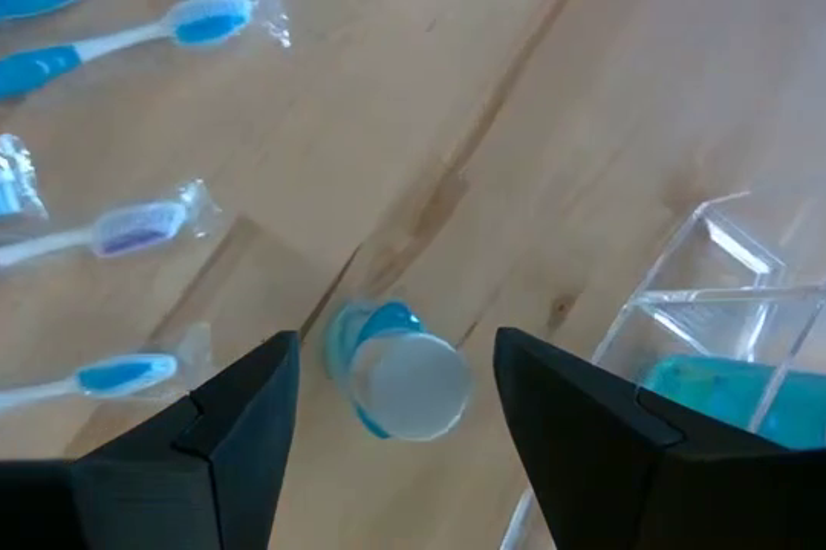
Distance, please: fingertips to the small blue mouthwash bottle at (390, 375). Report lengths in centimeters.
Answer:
About 0.6 cm
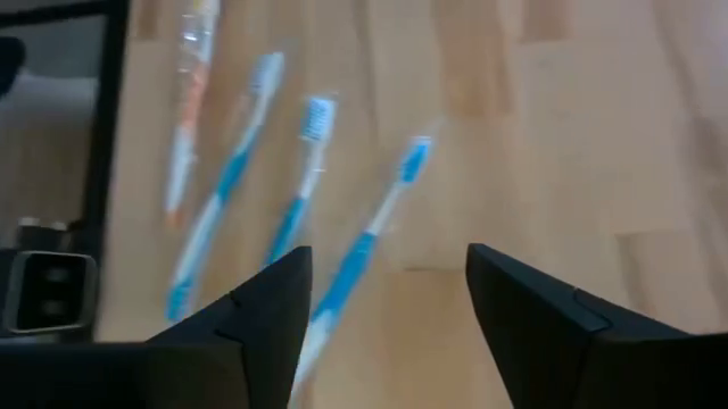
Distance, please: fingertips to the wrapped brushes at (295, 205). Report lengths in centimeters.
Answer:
About 13.0 cm
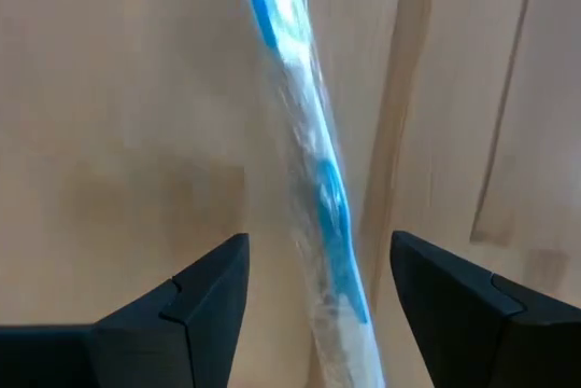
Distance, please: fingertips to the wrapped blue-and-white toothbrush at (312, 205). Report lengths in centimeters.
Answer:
About 2.4 cm
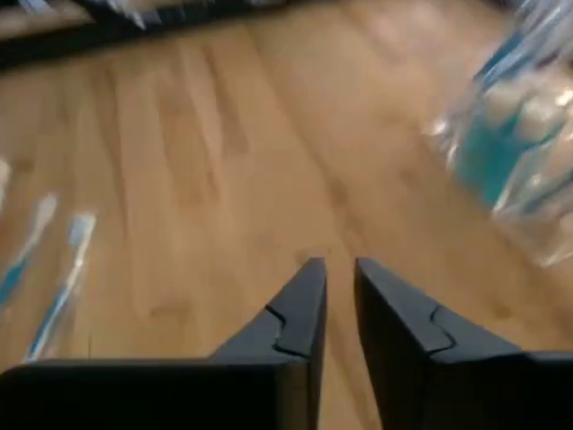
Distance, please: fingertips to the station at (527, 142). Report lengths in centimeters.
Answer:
About 23.8 cm
